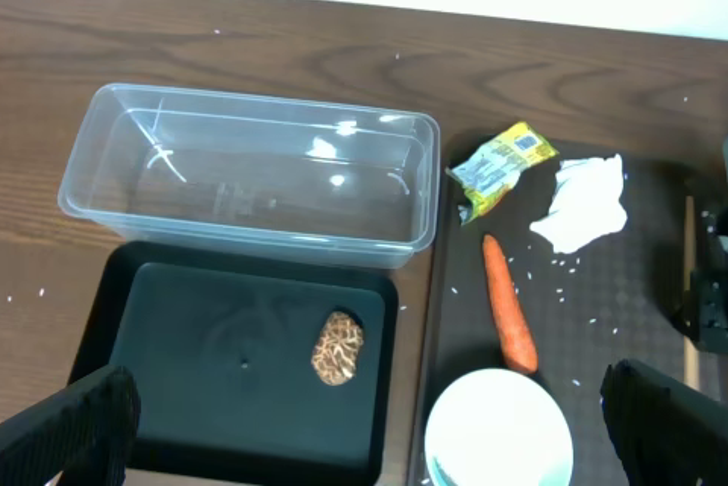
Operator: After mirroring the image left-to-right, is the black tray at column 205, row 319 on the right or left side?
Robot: right
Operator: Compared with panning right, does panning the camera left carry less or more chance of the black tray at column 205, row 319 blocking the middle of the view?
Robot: more
